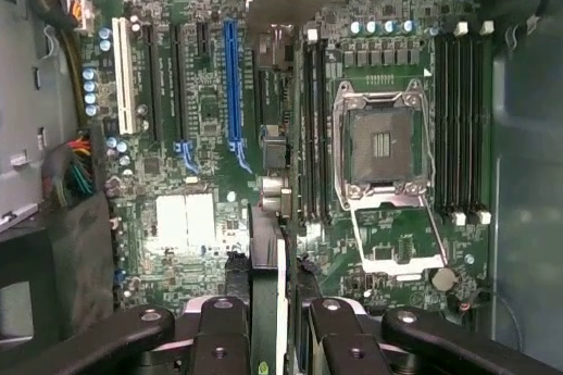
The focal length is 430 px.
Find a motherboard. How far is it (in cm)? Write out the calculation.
Position in the image: (190, 100)
Opposite edges: (96, 154), (488, 111)
Size in the image = √((488 - 96)² + (154 - 111)²) = 394 px
True size ≈ 30.9 cm
Depth = focal length × true size / size in the image = 430 × 30.9 / 394 = 33.7 cm
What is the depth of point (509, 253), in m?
0.329
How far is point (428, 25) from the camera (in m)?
0.333
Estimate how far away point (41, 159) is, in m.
0.272
